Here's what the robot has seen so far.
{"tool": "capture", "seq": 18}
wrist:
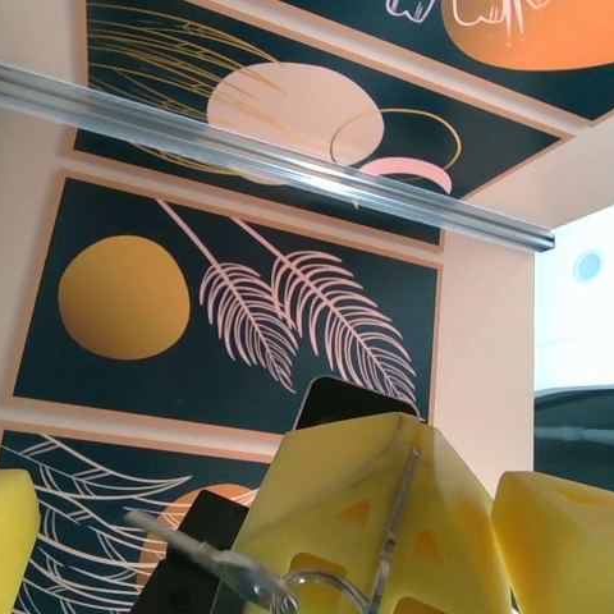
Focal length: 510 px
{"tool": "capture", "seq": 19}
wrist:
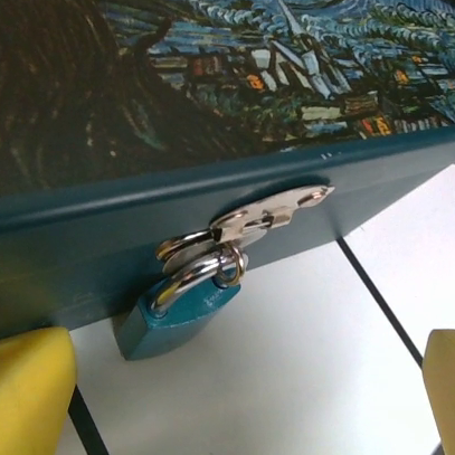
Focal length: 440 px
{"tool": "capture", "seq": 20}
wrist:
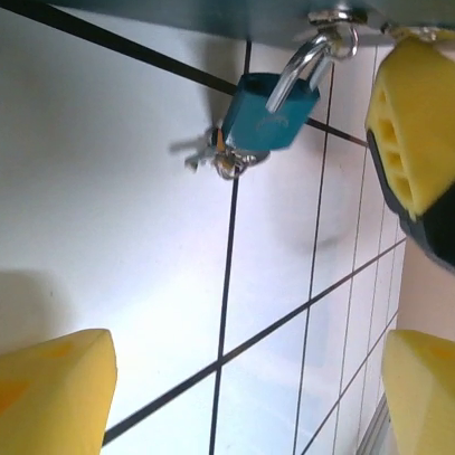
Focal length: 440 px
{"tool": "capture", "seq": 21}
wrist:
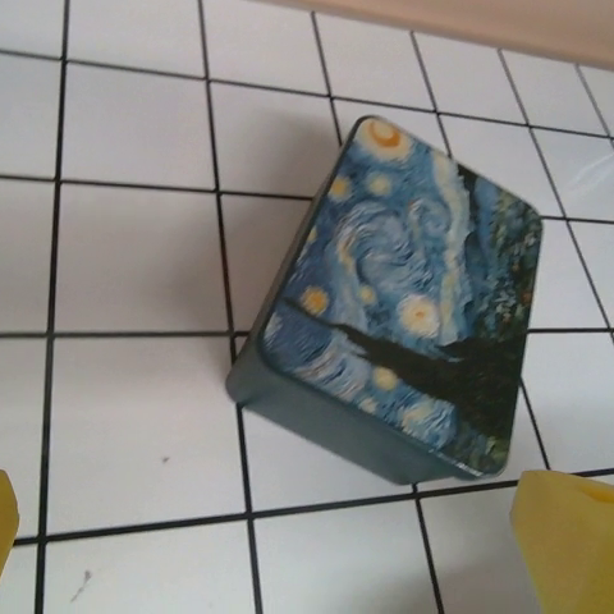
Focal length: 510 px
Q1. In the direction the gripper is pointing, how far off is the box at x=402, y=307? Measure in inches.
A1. 6.0 inches

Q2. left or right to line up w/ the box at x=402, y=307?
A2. Right

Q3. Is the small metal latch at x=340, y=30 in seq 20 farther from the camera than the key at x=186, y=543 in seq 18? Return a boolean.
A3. False

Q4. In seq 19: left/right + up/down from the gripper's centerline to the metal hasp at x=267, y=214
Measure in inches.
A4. 0.1 inches to the right; 1.4 inches up

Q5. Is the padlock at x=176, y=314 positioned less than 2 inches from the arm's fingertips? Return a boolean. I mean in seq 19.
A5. True

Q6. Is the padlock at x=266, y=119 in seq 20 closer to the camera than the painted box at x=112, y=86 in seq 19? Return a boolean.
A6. False

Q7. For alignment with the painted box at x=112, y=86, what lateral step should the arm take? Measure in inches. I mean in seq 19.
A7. 0.7 inches to the left

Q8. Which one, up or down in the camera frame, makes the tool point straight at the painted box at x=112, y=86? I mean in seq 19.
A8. Up

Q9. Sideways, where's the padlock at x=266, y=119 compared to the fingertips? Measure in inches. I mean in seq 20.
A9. 0.2 inches to the right

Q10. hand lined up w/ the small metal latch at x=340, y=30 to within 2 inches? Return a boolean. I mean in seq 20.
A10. False

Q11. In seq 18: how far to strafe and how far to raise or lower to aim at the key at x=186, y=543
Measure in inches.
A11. 0.8 inches to the left; 1.9 inches down

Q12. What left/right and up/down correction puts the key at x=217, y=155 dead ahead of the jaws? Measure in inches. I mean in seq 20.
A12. 0.4 inches to the left; 0.7 inches up

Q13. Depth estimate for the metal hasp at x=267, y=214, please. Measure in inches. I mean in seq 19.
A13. 2.9 inches

